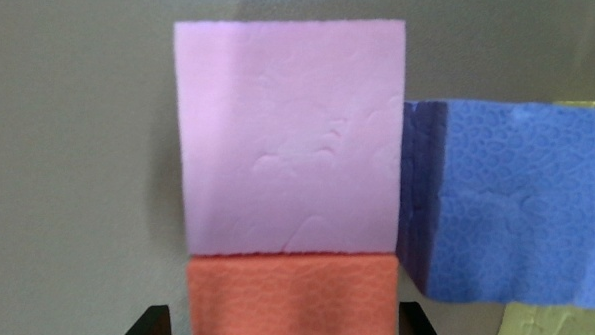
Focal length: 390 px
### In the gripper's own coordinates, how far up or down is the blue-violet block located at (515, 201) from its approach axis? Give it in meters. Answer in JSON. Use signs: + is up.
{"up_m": 0.057}

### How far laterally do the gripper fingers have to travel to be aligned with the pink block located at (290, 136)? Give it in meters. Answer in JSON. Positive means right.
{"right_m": 0.005}

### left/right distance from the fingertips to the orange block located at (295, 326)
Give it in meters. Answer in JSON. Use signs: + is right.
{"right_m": 0.006}

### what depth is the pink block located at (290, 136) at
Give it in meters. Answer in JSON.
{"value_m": 0.099}

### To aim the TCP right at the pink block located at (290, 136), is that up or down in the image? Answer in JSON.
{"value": "up"}

